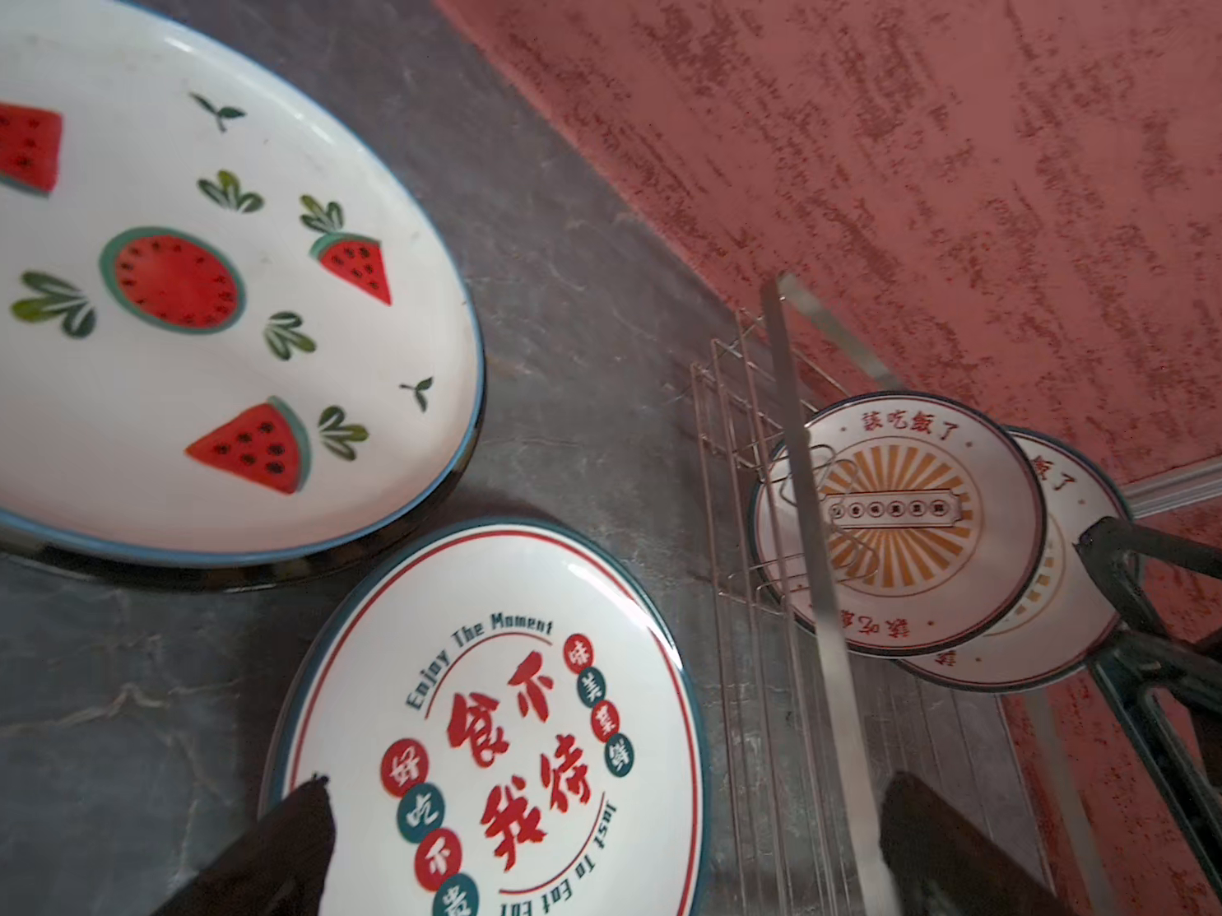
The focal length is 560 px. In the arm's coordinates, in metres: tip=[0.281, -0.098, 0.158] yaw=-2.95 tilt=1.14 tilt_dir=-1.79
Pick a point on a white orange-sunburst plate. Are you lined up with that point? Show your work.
White orange-sunburst plate: pixel (1061, 619)
Going straight down, the gripper lands at: (316, 825)
Gap right in the picture ≈ 0.419 m
Gap up in the picture ≈ 0.113 m
Picture right, in the arm's axes = (cos(yaw), sin(yaw)) = (cos(-2.95), sin(-2.95)) = (-0.982, -0.190)
Picture up, in the arm's axes = (-sin(yaw), cos(yaw)) = (0.190, -0.982)
Move = gap right · picture right + gap up · picture up = 0.419 · (-0.982, -0.190) + 0.113 · (0.190, -0.982) = (-0.390, -0.191) m
Goal = tip + move = (0.281, -0.098) + (-0.390, -0.191) = (-0.109, -0.289) m
Length of the move = √((-0.390)² + (-0.191)²) = 0.434 m
Lined up (within 0.02 m)? 0.434 ≥ 0.02, so no
